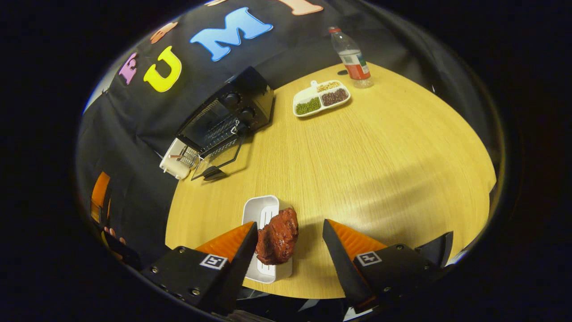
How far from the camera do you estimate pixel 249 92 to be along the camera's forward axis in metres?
0.33

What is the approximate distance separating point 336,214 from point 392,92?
12.45 inches

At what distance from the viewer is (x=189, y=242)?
1.046 ft

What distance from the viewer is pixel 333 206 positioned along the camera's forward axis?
0.18m

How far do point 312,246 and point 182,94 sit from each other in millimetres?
921

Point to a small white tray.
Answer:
(263, 224)

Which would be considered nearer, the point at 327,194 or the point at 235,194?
the point at 327,194

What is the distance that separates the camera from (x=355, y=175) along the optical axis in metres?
0.19

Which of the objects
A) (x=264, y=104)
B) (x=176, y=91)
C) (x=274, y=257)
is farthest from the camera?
(x=176, y=91)

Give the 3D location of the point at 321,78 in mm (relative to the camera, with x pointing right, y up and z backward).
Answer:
(120, 344, -419)

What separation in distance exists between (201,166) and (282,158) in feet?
1.12

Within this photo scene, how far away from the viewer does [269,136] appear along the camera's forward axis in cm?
37.8

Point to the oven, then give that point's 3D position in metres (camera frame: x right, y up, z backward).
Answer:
(225,116), at (-0.236, 0.209, -0.492)

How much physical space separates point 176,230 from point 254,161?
1.704 ft

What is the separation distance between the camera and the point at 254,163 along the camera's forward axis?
342 millimetres

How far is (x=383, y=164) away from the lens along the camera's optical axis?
0.17m

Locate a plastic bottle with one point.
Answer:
(353,58)

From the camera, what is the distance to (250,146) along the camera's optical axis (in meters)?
0.40

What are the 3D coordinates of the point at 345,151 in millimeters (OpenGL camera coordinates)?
(95, 24, -222)

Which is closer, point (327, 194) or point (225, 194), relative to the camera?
point (327, 194)
